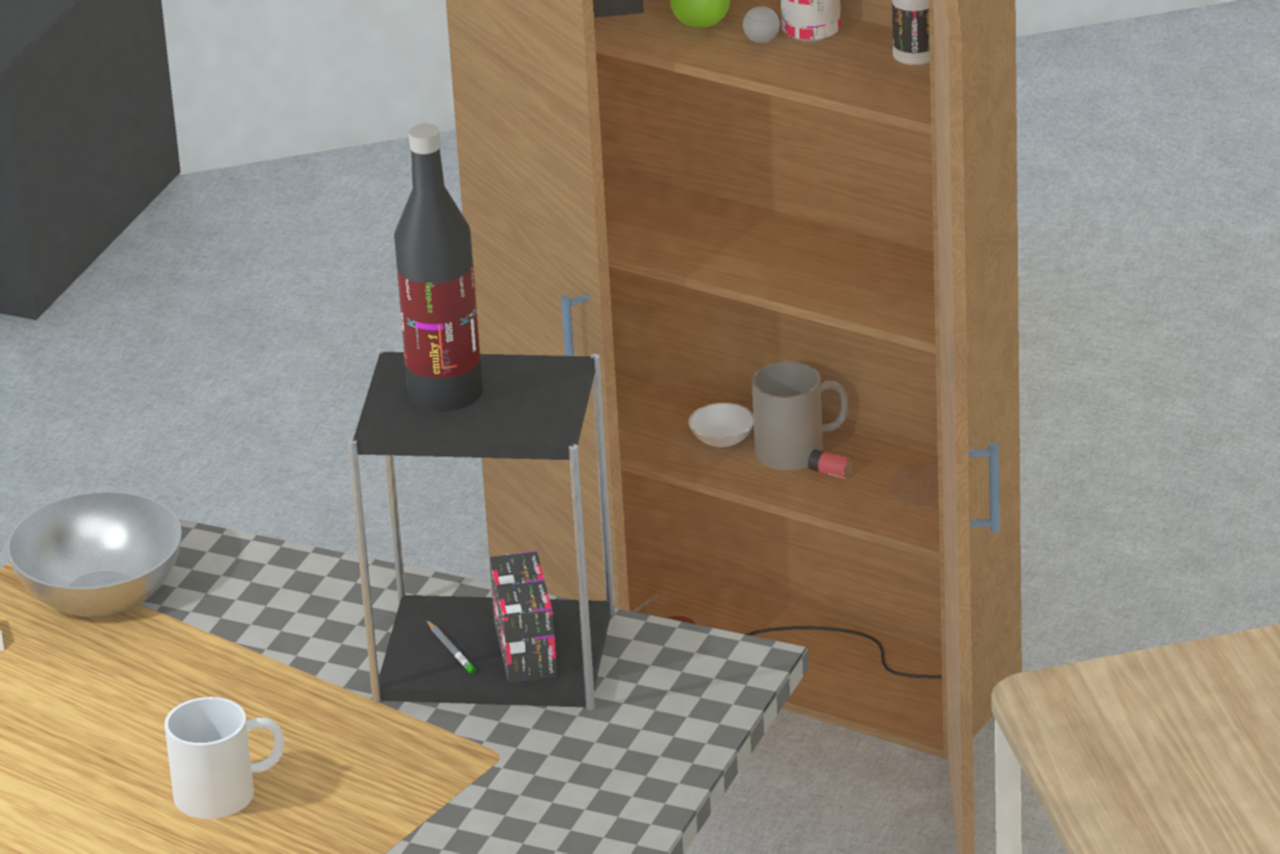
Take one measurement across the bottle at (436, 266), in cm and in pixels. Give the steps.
Real size ≈ 7.4 cm
Edge pixels: (397, 270), (472, 264)
Apparent size = √((472 − 397)² + (270 − 264)²) = 75 px
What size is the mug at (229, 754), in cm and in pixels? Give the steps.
Real size ≈ 12.0 cm
Edge pixels: (169, 762), (283, 748)
Apparent size = √((283 − 169)² + (762 − 748)²) = 115 px
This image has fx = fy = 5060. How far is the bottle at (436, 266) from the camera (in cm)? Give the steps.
Depth = focal length × real size / apparent size = 5060 × 7.4 / 75 = 499.3 cm
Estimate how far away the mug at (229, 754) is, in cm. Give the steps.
Depth = focal length × real size / apparent size = 5060 × 12.0 / 115 = 528.0 cm
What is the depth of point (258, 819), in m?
5.041
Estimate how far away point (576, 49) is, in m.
5.800
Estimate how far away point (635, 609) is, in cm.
653.1
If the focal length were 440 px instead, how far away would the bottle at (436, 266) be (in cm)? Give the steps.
Depth = focal length × real size / apparent size = 440 × 7.4 / 75 = 43.4 cm
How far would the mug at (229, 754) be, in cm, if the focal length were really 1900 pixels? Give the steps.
Depth = focal length × real size / apparent size = 1900 × 12.0 / 115 = 198.3 cm
